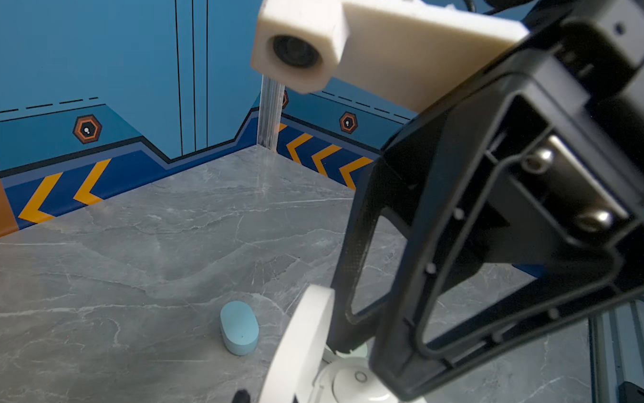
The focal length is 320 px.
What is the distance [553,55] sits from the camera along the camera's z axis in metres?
0.099

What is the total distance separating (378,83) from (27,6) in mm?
498

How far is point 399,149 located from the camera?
0.472 ft

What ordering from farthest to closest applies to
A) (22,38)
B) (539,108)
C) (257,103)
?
1. (257,103)
2. (22,38)
3. (539,108)

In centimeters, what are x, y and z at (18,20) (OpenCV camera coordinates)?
(-38.8, -21.8, 36.4)

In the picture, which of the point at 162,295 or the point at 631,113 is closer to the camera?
the point at 631,113

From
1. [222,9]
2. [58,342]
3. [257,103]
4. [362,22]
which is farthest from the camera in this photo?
[257,103]

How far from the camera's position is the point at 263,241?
0.518 meters

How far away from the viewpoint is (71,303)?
0.338 metres

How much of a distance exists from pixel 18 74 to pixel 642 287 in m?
0.593

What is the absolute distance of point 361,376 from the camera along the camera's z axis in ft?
0.368

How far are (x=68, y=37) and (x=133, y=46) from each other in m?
0.101

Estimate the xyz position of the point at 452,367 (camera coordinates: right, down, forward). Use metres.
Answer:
(0.036, 0.045, 0.096)

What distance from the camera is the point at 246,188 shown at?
0.646 metres

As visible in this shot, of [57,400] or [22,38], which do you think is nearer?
[57,400]

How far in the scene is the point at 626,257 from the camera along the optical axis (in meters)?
0.101

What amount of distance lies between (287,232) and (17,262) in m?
0.395

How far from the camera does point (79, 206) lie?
50.8cm

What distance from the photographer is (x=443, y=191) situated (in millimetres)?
99

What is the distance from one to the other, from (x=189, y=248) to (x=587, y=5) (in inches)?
18.53

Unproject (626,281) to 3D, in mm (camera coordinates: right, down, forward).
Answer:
(79, 20, 99)

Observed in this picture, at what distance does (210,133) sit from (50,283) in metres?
0.451
